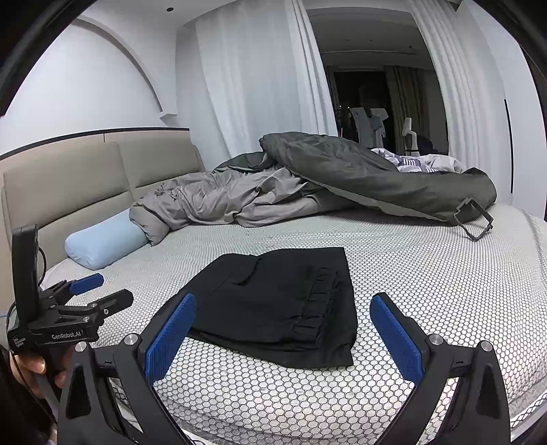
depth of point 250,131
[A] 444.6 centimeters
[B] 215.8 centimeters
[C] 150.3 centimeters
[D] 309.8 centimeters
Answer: B
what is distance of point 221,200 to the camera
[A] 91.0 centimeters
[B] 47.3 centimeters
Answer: A
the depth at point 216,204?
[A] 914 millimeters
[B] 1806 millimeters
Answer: A
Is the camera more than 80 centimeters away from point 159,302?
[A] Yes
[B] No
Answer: B
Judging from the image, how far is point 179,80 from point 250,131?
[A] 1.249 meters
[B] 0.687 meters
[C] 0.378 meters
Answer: A
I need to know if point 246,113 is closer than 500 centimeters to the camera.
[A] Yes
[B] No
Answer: A
